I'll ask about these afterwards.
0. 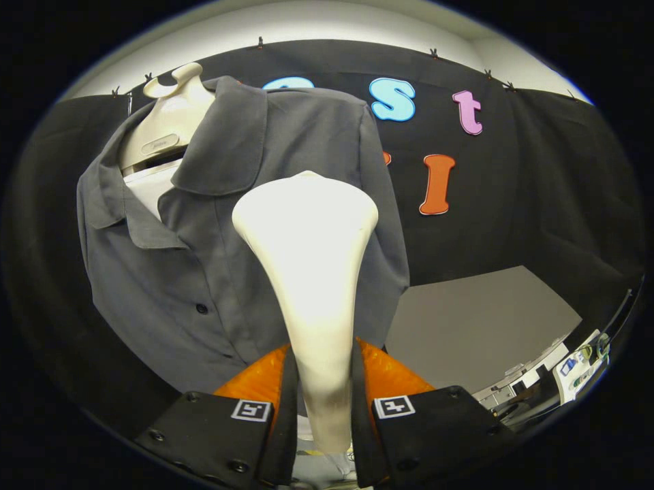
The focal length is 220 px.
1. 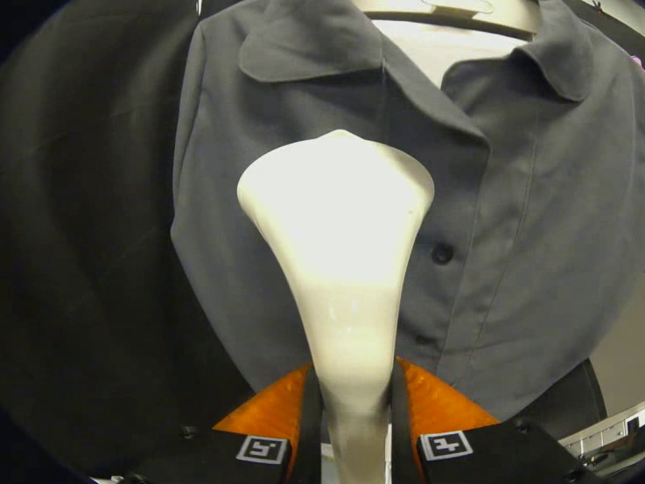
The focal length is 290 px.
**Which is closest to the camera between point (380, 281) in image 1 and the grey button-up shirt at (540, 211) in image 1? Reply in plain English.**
Point (380, 281) in image 1.

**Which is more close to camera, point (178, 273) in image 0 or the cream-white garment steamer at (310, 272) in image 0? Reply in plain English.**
The cream-white garment steamer at (310, 272) in image 0, I think.

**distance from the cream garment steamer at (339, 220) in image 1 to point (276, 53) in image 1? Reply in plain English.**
It comes to 13.0 centimeters.

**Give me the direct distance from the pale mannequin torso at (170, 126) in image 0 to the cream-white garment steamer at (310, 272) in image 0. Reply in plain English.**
22.8 centimeters or so.

